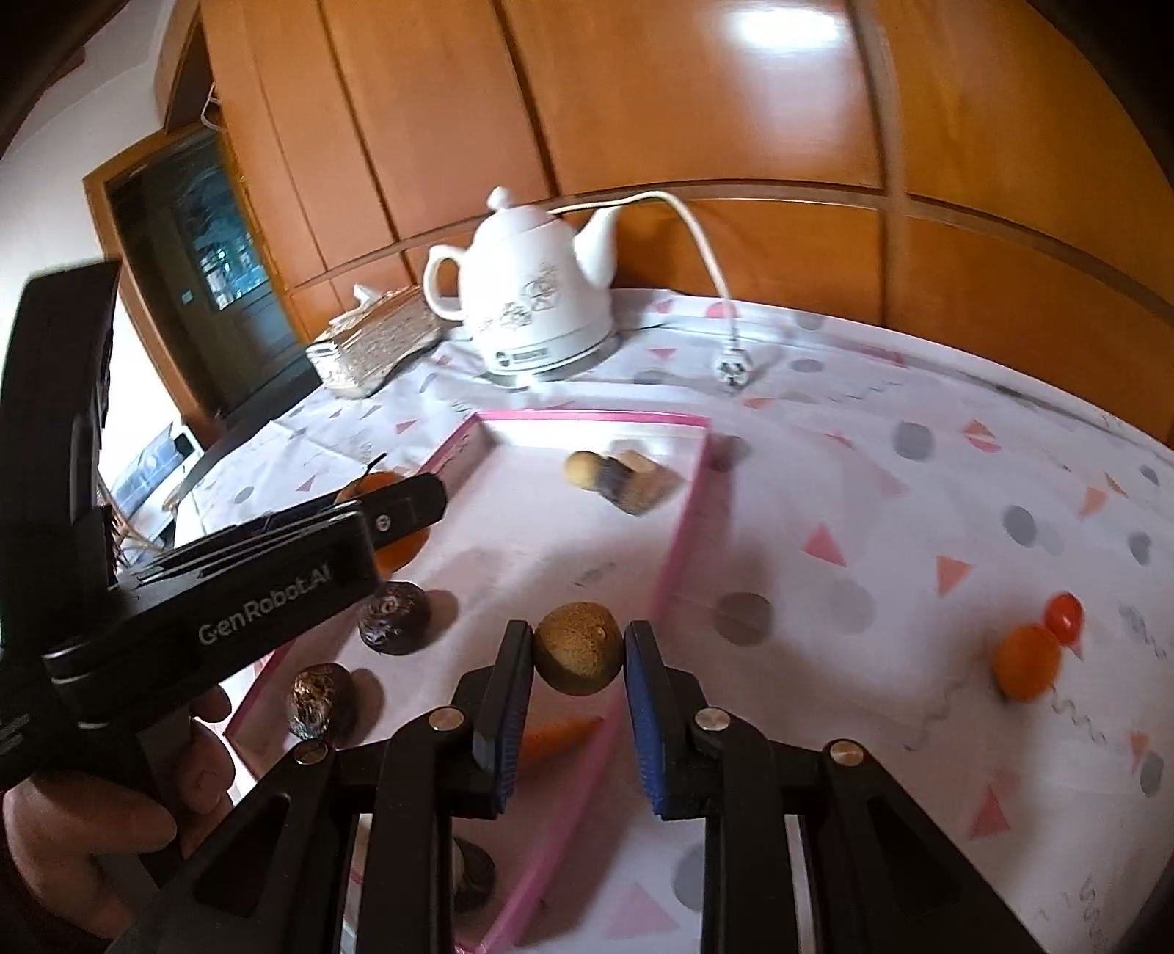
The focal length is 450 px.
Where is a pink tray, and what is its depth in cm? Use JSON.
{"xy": [519, 544], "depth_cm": 26.5}
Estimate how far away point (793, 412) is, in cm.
28.8
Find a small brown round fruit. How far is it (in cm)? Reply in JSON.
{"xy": [577, 641], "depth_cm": 11.1}
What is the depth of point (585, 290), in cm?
38.4
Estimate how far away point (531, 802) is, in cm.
15.6
